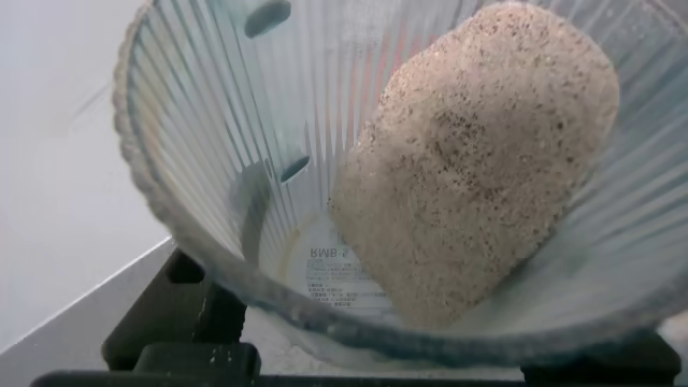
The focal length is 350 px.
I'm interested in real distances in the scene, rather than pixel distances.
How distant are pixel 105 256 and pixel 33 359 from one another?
1.071 ft

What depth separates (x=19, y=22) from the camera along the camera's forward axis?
11.35 inches

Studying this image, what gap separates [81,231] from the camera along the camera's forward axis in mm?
501

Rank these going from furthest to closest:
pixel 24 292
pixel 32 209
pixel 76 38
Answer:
pixel 24 292 → pixel 32 209 → pixel 76 38

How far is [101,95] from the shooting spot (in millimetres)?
352

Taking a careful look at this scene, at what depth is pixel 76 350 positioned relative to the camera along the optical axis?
1.969 ft

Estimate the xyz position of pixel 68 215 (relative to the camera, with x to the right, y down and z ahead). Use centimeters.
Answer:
(-36.8, 3.2, 47.0)

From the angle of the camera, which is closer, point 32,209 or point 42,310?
point 32,209

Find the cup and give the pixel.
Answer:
(204, 140)

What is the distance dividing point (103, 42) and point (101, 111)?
0.268 feet

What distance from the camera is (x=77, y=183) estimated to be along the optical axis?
16.98 inches

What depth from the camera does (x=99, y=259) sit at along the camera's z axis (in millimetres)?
563

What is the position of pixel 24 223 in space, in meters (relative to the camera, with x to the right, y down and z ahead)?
(-0.419, 0.041, 0.459)

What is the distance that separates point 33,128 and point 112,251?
256 mm

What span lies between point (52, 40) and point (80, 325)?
54.5cm

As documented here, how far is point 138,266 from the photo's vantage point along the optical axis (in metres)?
0.596

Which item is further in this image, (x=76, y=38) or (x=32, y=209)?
(x=32, y=209)

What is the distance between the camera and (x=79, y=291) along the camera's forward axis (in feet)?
2.037
